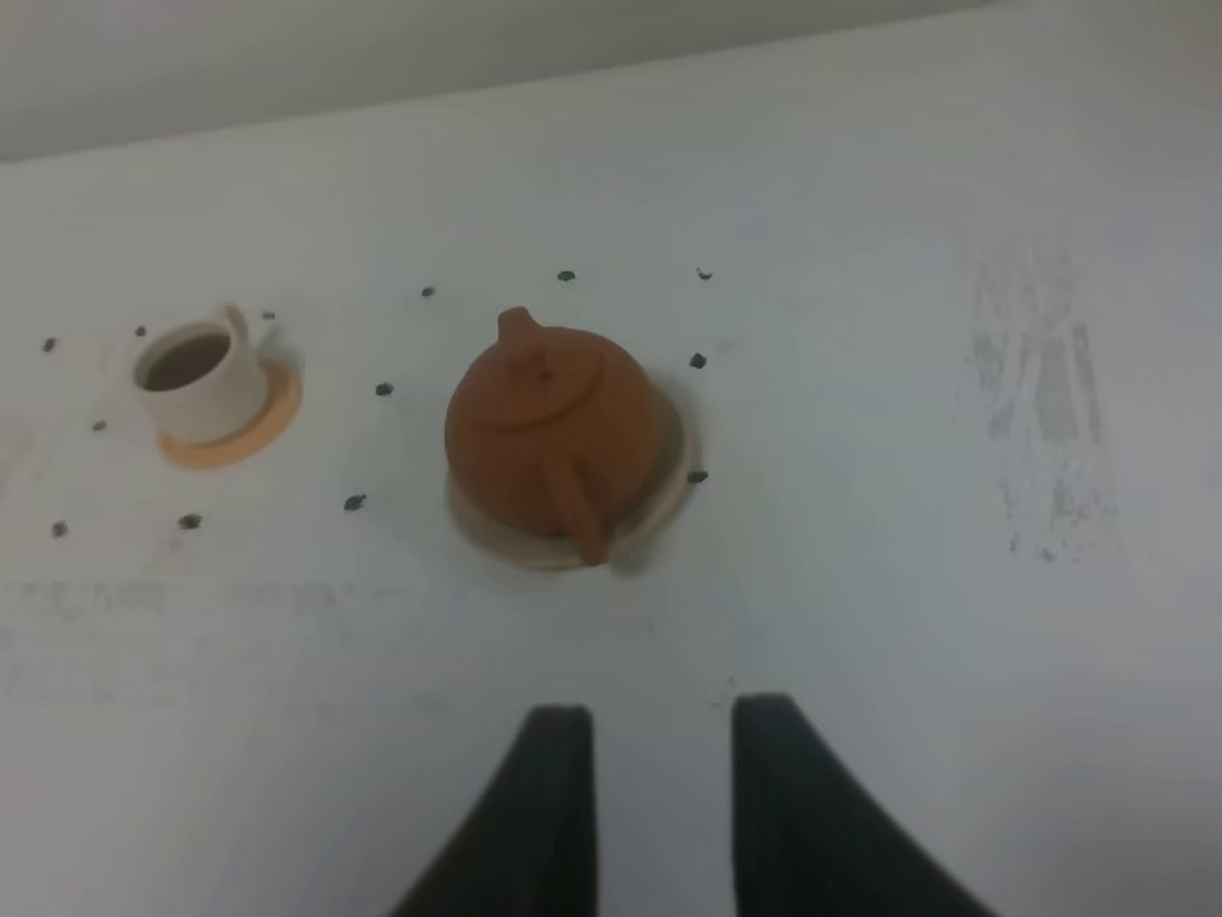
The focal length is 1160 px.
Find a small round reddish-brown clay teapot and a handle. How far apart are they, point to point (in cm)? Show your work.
Small round reddish-brown clay teapot: pixel (554, 438), depth ≈ 43.1 cm
Handle: pixel (579, 516), depth ≈ 42.5 cm
Offset across the image ≈ 3.0 cm
Depth offset = 43.1 - 42.5 = 0.6 cm
Distance = sqrt(offset across the image^2 + depth offset^2) = sqrt(3.0^2 + 0.6^2) = 3.1 cm
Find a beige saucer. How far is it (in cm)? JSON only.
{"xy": [218, 453], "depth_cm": 56.0}
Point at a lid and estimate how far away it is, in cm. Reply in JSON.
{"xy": [541, 371], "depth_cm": 44.5}
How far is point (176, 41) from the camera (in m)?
0.78
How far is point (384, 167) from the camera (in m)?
0.69
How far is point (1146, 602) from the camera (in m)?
0.40
